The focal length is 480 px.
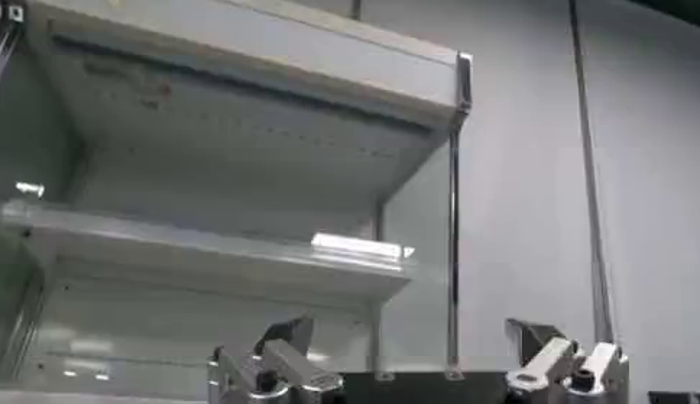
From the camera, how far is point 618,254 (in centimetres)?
202.8

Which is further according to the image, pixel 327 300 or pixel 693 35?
pixel 693 35

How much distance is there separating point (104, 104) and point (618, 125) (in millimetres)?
2225

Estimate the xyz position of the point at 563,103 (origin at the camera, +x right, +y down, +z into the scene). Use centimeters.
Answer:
(101.6, -46.7, 220.6)

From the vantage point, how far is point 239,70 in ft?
3.337

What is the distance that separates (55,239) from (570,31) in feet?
7.950

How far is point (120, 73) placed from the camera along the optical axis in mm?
1054

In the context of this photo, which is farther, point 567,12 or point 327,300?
point 567,12

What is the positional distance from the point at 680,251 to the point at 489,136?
111.7 cm

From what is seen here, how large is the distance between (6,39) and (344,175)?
819mm

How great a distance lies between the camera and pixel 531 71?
7.233 feet

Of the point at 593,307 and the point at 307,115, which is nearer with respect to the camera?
the point at 307,115

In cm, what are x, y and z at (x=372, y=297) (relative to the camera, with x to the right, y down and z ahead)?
(6.5, 26.9, 133.8)

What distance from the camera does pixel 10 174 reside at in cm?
99.3

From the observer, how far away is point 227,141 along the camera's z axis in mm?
1291

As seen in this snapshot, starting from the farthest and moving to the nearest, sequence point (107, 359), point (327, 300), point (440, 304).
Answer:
point (327, 300)
point (107, 359)
point (440, 304)

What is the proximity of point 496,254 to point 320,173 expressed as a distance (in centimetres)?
82.8

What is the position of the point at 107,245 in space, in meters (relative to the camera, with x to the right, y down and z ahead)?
(-0.528, 0.095, 1.071)

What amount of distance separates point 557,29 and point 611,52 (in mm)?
355

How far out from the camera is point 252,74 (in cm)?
102.9

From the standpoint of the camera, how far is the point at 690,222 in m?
2.240

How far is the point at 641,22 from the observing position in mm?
2629

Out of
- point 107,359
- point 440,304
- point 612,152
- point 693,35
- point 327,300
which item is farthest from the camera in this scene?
point 693,35
